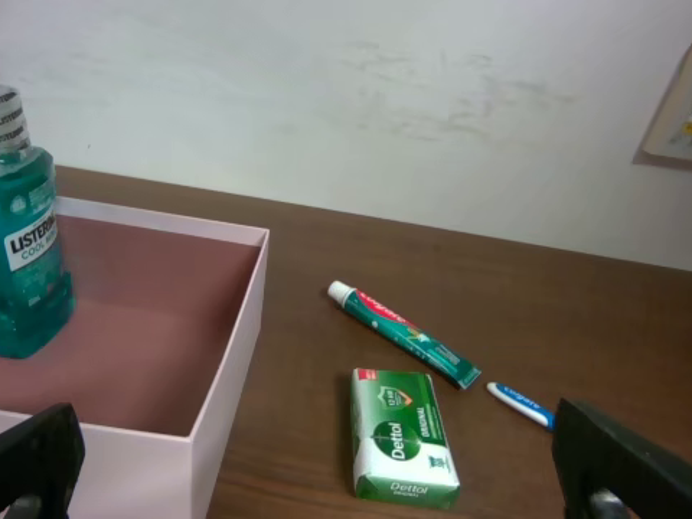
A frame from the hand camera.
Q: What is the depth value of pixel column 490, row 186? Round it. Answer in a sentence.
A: Looking through the camera, pixel column 490, row 186 is about 0.61m away.
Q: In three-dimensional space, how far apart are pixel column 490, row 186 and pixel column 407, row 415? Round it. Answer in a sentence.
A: Between pixel column 490, row 186 and pixel column 407, row 415, the distance is 0.39m.
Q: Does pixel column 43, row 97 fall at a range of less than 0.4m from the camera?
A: Nope
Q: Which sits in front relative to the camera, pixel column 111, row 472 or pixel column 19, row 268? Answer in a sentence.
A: In this photo, of pixel column 111, row 472 and pixel column 19, row 268, the one closer to the camera is pixel column 111, row 472.
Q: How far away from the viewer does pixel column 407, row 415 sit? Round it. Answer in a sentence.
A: Looking through the camera, pixel column 407, row 415 is about 0.29m away.
